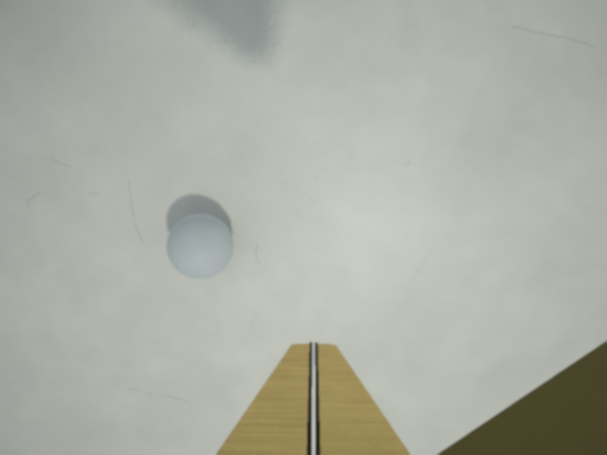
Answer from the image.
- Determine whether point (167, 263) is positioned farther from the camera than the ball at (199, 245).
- Yes
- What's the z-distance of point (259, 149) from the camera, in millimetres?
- Approximately 271 millimetres
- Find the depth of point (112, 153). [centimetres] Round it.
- Approximately 28 centimetres
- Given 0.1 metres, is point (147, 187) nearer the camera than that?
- No
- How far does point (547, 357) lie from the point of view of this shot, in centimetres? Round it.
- Approximately 31 centimetres
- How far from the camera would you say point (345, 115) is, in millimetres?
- Approximately 262 millimetres
